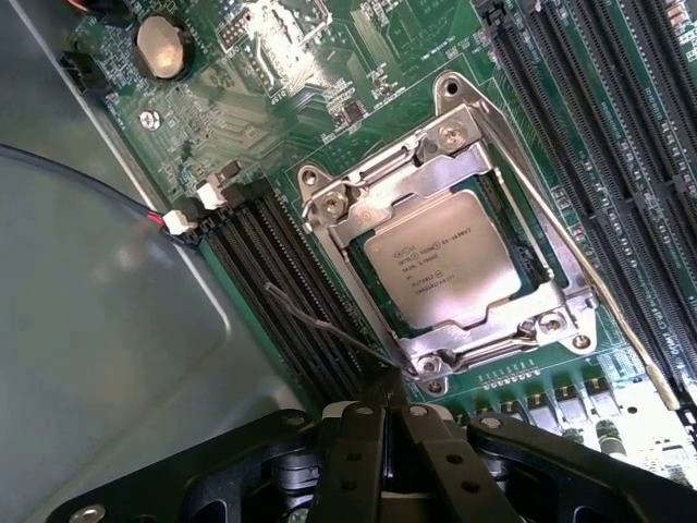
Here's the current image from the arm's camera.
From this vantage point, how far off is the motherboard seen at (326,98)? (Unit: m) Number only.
0.145

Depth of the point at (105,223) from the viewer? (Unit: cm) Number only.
15.6

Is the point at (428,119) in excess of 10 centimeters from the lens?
yes

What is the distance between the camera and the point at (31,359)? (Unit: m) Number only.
0.119

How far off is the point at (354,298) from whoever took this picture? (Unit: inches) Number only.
6.6

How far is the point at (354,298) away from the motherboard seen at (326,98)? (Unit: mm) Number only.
73

